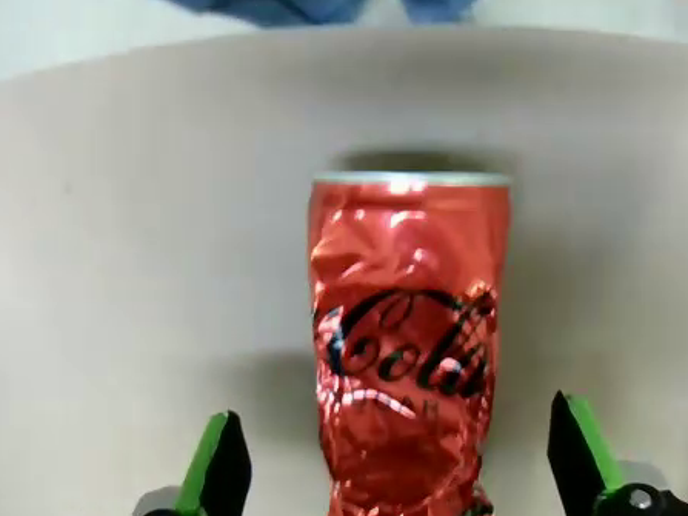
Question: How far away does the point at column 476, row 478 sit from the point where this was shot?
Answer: That's 13.5 cm.

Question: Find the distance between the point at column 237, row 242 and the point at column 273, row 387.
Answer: Straight line: 4.8 cm.

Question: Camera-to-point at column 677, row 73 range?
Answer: Roughly 14.0 cm.

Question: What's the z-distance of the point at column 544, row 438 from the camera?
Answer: Maybe 16.5 cm.

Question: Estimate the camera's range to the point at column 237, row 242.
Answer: Somewhere near 17.4 cm.

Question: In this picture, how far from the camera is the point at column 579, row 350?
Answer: Maybe 15.9 cm.

